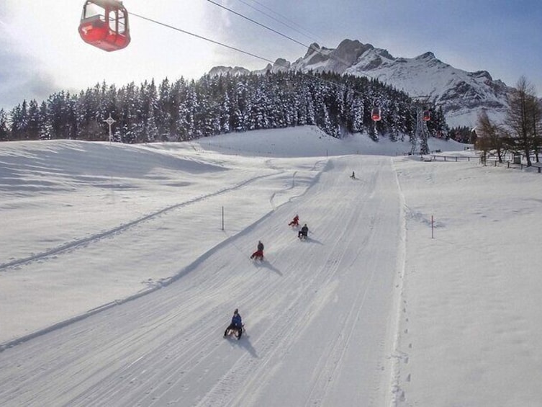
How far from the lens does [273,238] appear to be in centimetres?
2286

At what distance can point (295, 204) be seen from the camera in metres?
32.0

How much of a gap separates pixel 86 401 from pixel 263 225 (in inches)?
720

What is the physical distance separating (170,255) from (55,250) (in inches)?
199

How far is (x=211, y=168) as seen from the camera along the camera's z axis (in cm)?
5056

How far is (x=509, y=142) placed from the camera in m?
43.9

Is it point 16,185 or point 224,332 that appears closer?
point 224,332

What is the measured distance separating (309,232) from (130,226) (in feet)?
35.8

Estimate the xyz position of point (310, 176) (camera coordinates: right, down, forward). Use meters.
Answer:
(4.87, -3.36, 46.04)

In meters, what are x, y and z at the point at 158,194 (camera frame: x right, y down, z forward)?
(-9.95, -0.77, 33.64)

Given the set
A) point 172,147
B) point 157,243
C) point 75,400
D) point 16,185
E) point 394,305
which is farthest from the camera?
point 172,147

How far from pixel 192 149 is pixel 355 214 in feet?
161

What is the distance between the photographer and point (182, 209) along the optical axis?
2820cm

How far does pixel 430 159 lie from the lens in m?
61.8

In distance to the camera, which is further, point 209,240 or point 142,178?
point 142,178

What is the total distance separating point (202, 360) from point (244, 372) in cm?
122

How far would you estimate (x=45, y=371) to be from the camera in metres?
9.00

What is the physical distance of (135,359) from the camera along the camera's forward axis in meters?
9.62

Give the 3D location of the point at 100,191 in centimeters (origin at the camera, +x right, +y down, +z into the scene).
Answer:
(-1445, -104, 3228)

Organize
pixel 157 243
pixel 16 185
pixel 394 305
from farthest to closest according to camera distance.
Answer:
pixel 16 185 > pixel 157 243 > pixel 394 305

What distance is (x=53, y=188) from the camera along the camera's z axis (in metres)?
30.6

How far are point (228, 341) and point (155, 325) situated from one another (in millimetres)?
2512

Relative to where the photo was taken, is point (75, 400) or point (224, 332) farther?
point (224, 332)
